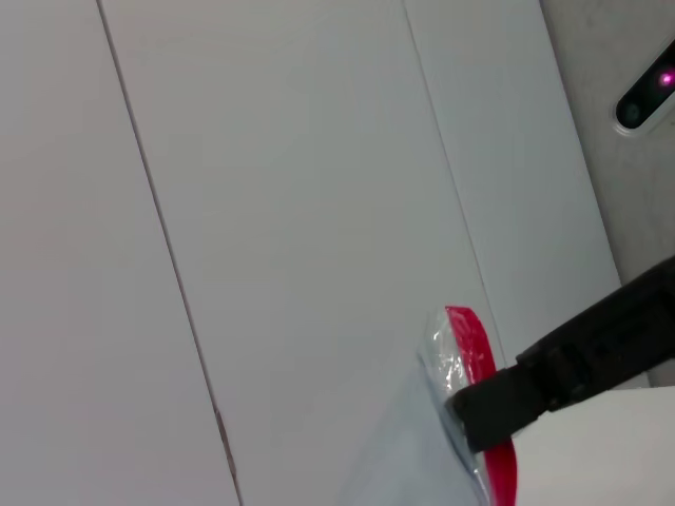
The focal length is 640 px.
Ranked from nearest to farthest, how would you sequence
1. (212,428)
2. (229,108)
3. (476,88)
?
1. (212,428)
2. (229,108)
3. (476,88)

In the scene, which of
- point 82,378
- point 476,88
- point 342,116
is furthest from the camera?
point 476,88

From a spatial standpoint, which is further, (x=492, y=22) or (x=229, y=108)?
(x=492, y=22)

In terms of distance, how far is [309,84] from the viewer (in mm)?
526

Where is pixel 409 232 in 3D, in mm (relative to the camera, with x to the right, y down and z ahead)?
(72, -21, 582)

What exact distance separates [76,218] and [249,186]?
0.422ft

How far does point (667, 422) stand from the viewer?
61.6 centimetres

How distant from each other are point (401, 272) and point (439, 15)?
29.0 centimetres

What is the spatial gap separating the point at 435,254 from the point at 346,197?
0.12 m

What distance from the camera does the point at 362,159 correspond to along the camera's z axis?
1.818 ft

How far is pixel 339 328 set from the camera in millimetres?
510

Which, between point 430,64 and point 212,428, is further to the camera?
point 430,64

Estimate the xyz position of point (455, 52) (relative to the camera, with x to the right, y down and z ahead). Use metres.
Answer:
(0.131, -0.215, 0.681)

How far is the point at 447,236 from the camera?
618mm

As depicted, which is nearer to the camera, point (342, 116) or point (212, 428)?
point (212, 428)

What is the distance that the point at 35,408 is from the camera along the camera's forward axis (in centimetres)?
35.8

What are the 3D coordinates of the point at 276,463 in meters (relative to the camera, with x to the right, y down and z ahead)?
(-0.038, 0.146, 0.454)

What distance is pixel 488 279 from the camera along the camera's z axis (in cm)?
65.3

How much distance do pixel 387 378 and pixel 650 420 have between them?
0.28 m

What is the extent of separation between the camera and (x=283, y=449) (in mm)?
459

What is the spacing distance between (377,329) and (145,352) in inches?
8.08

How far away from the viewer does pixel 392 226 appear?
1.863ft

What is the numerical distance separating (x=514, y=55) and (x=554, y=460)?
1.485 feet
